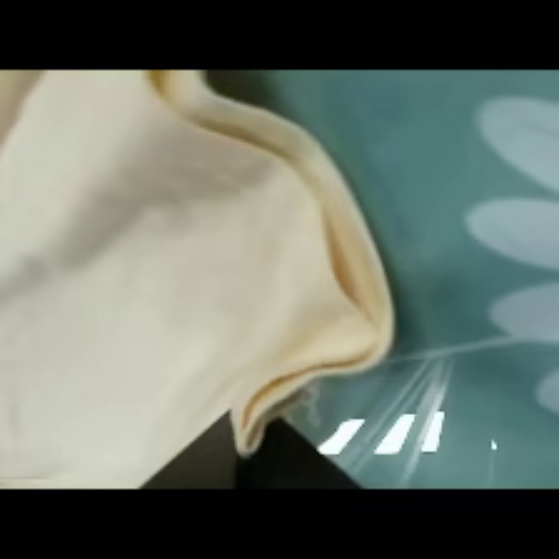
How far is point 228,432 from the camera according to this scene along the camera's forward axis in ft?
0.544

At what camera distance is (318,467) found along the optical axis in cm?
14.2

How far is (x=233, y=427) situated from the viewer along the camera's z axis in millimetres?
171

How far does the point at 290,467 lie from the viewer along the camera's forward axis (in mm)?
142

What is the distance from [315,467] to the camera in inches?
5.59
